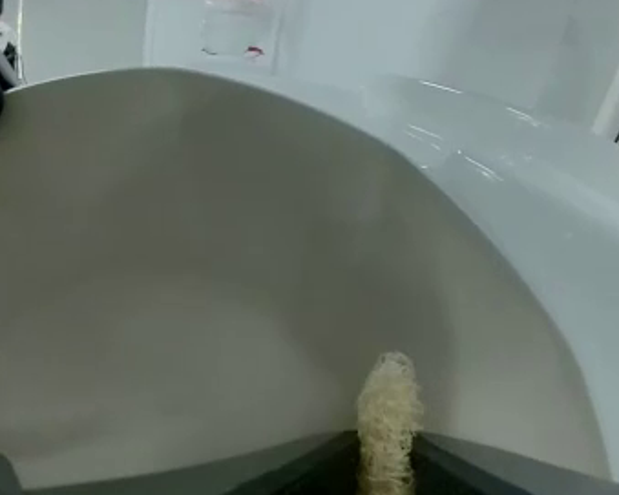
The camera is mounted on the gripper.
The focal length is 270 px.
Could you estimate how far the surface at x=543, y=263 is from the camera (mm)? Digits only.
84
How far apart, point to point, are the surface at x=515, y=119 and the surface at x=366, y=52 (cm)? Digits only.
32.3
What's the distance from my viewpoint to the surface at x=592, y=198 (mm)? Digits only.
116
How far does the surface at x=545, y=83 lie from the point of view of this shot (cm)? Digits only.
16.1
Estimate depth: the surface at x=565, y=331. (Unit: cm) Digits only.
7.2
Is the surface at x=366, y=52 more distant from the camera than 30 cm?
Yes
